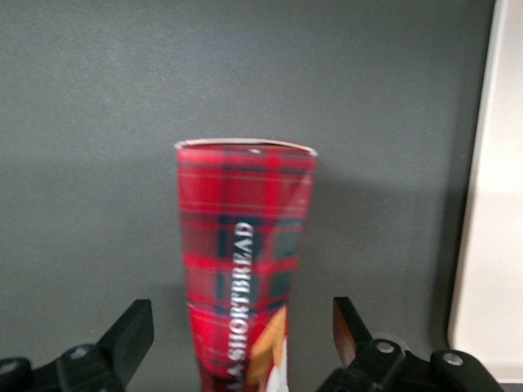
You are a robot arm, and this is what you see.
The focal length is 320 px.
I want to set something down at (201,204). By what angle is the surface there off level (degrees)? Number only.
21
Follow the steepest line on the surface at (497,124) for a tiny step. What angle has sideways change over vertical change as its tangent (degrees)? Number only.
89
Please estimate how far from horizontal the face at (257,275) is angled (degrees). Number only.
14
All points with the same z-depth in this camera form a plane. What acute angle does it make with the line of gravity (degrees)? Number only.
81
